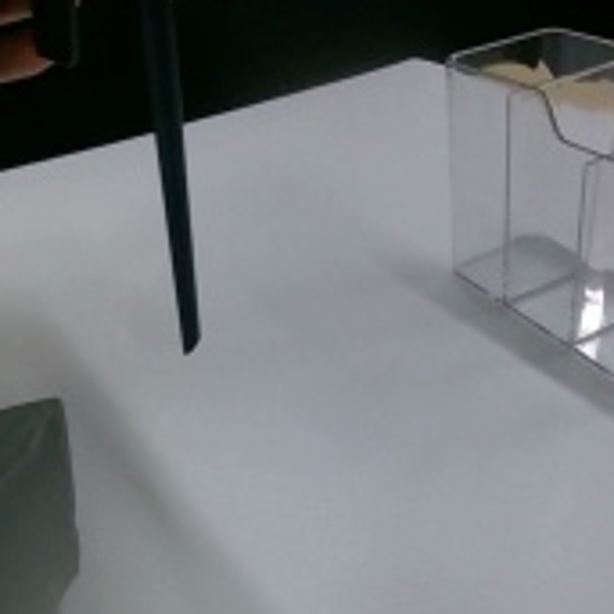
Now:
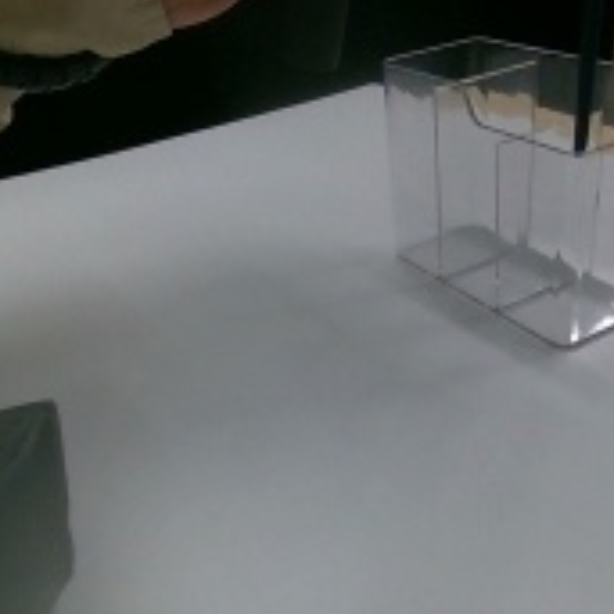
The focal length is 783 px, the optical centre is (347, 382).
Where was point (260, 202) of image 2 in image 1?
[296, 198]
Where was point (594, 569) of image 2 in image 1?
out of view
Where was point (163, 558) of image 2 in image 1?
out of view
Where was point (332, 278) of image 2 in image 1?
[379, 294]
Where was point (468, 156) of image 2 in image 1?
[545, 171]
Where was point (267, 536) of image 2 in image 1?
out of view
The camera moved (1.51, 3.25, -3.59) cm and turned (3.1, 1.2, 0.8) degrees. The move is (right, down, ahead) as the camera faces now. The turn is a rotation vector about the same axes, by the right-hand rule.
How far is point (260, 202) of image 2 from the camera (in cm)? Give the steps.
Match in image 1: (296, 198)
Lens distortion: small
Without the rotation = (296, 198) rotated by (-3.1, -1.2, -0.8) degrees = (278, 243)
Disparity in y = 243 − 202 = 41 px
Pixels from centre = 243 − 382 = -139 px
Depth = (focal length × move down − pixels from centre × move ahead) ÷ disparity = (783 × 3.25 − (-139) × (-3.59)) ÷ 41 = (2544.75 − 499.01) ÷ 41 = 2045.74 ÷ 41 = 49.9 cm
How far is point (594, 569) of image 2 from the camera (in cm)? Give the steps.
Match in image 1: out of view, so can't triangulate
Depth by eye ≈ 23.2 cm
